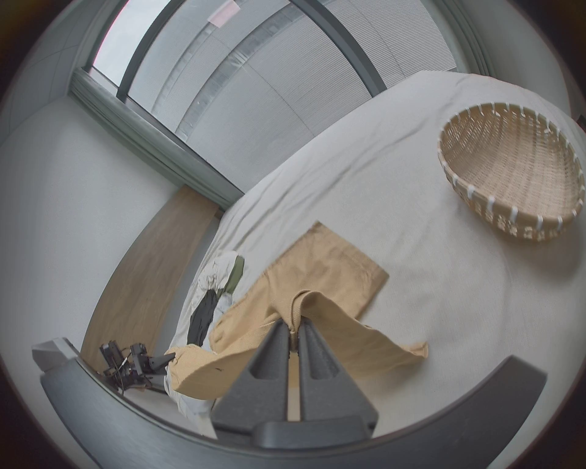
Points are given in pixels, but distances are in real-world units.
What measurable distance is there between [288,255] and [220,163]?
47.08 inches

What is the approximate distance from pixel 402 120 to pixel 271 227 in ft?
1.985

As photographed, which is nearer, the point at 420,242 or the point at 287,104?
the point at 420,242

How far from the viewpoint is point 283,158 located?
3.730 ft

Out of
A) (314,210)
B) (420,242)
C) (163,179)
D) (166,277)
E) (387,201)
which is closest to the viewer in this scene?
(420,242)

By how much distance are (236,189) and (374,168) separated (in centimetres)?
121.8

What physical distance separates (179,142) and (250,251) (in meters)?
1.231

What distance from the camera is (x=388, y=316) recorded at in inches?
7.32

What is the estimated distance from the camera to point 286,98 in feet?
2.828

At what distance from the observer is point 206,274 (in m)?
0.616

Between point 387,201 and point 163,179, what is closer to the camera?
point 387,201

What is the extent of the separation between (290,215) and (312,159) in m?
0.349

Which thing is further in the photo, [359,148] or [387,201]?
[359,148]

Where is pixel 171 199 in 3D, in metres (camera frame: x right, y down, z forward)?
(-0.973, -0.288, 1.073)

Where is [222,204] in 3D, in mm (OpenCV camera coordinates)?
(-641, -287, 1375)

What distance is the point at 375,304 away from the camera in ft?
0.681

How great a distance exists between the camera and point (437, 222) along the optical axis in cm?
19.6

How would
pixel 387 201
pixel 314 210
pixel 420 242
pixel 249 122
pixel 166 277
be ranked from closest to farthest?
1. pixel 420 242
2. pixel 387 201
3. pixel 314 210
4. pixel 166 277
5. pixel 249 122

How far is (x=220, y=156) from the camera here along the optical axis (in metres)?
1.167

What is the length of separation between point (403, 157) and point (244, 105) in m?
1.111

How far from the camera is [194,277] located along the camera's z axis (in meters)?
0.985

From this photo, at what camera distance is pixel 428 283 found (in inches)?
6.62

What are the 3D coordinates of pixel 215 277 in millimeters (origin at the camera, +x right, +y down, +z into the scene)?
(-309, 167, 585)
